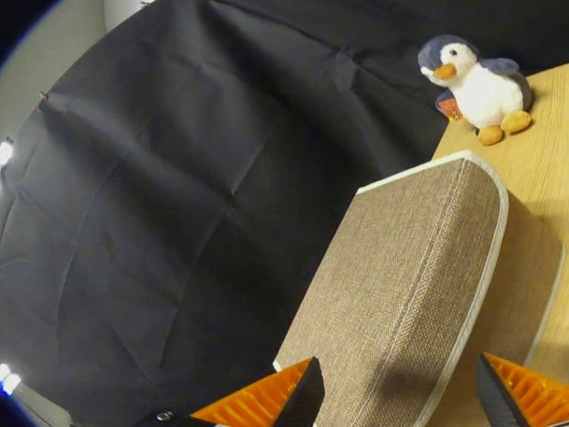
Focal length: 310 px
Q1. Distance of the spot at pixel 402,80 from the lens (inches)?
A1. 32in.

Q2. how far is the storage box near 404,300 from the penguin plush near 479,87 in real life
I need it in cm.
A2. 43cm.

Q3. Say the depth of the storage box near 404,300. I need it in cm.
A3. 18cm.

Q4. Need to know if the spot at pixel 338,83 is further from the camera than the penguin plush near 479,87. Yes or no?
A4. Yes.

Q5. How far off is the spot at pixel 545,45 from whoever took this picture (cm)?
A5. 38cm.

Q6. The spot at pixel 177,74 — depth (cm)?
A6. 90cm.

